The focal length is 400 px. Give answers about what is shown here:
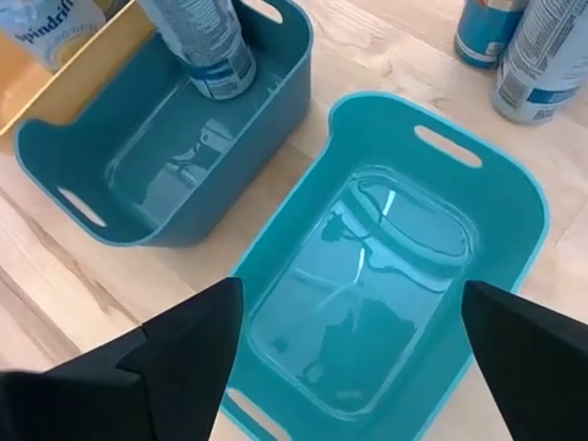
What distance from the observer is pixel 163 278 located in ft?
1.067

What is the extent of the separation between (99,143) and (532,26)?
0.329m

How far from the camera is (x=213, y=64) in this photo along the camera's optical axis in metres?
0.297

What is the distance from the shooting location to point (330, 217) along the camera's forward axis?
307 millimetres

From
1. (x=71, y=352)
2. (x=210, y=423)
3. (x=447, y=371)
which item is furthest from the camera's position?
(x=71, y=352)

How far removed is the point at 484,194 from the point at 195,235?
0.203 meters

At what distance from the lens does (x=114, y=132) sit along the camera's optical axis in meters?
0.345

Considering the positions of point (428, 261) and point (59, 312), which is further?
point (59, 312)

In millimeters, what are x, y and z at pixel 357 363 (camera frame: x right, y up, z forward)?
(45, -100, 275)

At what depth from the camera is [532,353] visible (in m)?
0.074

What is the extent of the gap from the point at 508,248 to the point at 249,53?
0.795 ft

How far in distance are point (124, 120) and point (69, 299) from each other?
0.512ft

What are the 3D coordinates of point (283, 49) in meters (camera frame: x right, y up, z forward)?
(-0.008, 0.140, 0.325)

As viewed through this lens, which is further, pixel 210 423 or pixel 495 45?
pixel 495 45

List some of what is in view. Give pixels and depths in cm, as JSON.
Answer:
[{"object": "can", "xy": [203, 48], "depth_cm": 27.9}]

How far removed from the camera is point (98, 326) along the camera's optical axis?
326 mm

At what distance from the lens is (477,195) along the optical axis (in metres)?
0.257

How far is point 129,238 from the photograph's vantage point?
0.283 metres
